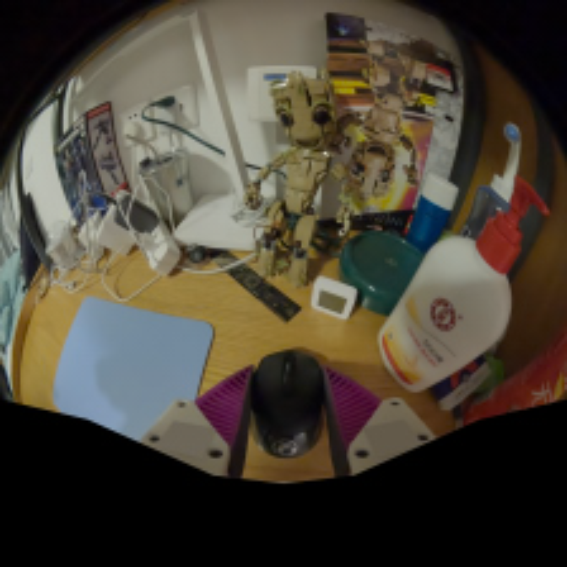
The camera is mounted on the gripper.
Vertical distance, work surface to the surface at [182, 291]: 0.000 m
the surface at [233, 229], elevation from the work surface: 0.021 m
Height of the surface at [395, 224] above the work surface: 0.024 m
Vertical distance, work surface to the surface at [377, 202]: 0.057 m
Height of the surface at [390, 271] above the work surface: 0.031 m
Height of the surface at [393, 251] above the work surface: 0.032 m
